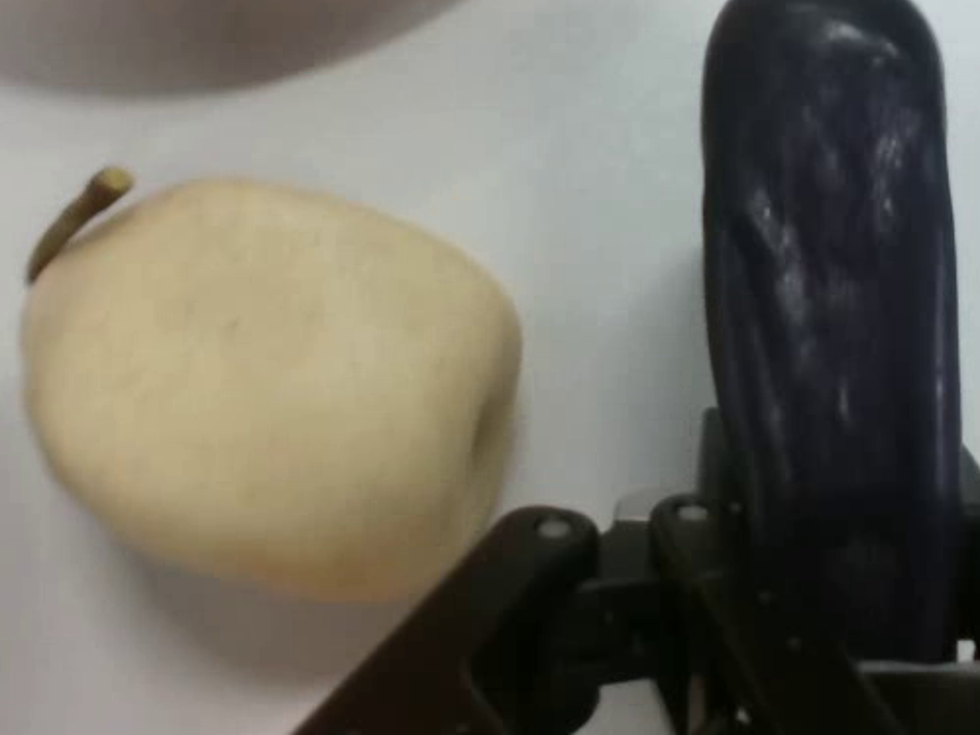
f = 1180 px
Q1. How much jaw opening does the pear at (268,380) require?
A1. 8.8 centimeters, roughly.

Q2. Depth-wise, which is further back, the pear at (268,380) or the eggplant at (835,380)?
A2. That's the pear.

